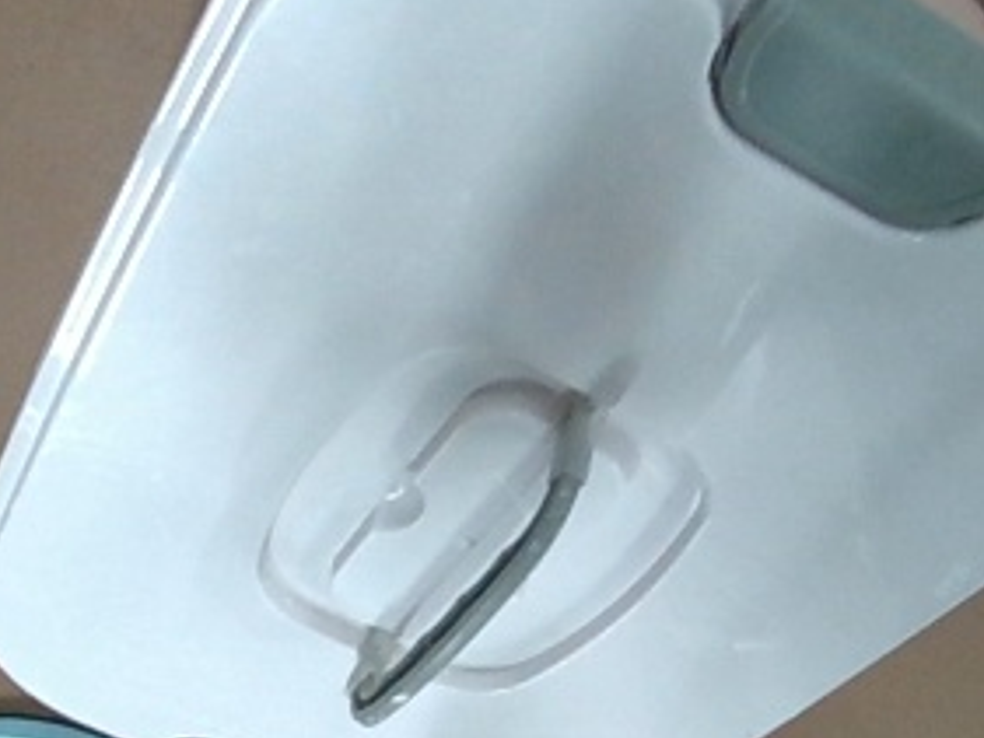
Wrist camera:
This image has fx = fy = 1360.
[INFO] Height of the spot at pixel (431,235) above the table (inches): 6.0
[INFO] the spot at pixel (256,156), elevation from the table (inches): 6.0
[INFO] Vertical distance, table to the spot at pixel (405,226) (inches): 6.0
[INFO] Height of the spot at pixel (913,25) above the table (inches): 5.9
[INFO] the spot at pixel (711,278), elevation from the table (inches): 6.1
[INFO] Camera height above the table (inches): 15.6
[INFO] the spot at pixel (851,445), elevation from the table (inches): 6.1
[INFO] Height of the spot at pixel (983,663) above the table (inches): 0.0
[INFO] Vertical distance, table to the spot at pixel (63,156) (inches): 0.0
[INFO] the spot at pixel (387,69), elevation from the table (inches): 6.0
